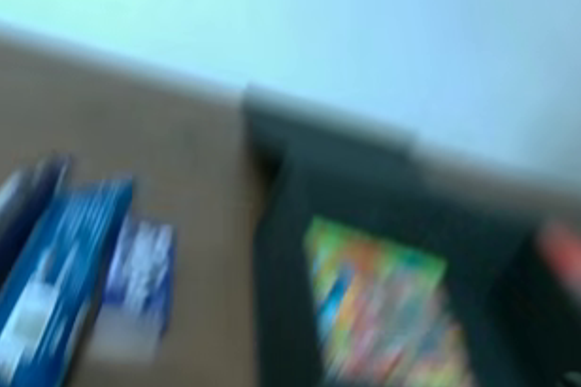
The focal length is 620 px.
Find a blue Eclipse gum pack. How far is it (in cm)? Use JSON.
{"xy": [23, 348], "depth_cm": 28.7}
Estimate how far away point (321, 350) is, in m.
0.274
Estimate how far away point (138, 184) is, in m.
0.443
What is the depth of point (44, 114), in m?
0.472
